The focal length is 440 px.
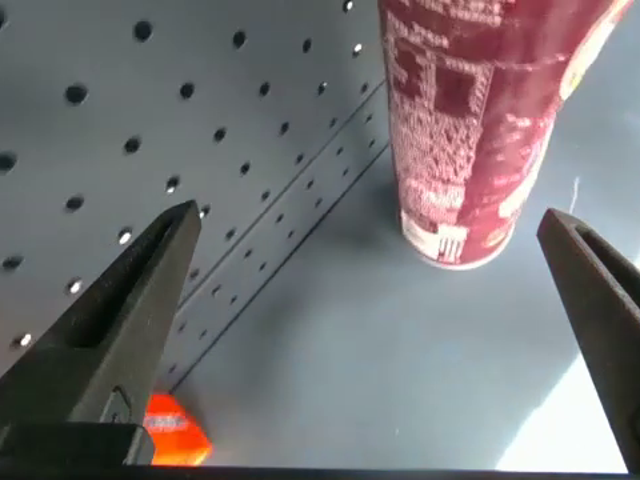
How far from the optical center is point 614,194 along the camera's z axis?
242mm

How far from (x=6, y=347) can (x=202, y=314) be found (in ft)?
0.30

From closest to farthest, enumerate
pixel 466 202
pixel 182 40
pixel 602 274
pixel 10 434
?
pixel 10 434 → pixel 602 274 → pixel 182 40 → pixel 466 202

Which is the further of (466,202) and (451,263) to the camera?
(451,263)

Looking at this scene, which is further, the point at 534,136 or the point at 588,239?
the point at 534,136

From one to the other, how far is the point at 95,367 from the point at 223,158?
11.2 cm

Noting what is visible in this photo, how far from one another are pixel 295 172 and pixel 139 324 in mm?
140

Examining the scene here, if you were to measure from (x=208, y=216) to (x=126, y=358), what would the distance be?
0.356ft

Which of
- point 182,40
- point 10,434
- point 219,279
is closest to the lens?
point 10,434

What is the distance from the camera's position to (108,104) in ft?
0.41

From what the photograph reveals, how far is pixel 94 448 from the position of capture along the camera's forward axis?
0.203 feet

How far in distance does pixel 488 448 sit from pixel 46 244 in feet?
0.69

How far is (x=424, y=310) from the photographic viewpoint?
9.52 inches

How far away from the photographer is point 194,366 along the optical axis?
0.26 meters

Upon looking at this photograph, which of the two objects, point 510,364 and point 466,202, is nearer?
point 466,202

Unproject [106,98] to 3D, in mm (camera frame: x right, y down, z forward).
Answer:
(-59, -40, 123)

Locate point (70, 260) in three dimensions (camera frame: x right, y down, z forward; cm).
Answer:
(-8.3, 0.7, 14.7)

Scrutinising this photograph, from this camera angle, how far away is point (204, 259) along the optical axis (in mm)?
203

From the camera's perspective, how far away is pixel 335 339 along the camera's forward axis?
9.67 inches

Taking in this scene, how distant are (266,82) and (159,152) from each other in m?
0.05

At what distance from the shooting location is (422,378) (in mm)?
229

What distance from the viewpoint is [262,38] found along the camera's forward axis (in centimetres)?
15.2

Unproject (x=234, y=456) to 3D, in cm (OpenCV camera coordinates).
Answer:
(-4.6, 11.5, 23.3)
